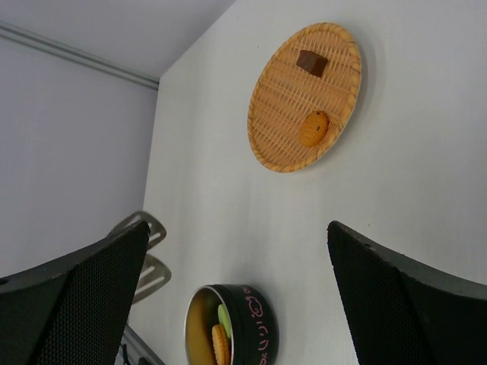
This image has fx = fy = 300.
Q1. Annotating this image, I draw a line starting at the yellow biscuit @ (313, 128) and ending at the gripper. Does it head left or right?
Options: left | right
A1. left

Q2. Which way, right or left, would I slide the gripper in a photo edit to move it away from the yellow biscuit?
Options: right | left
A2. left

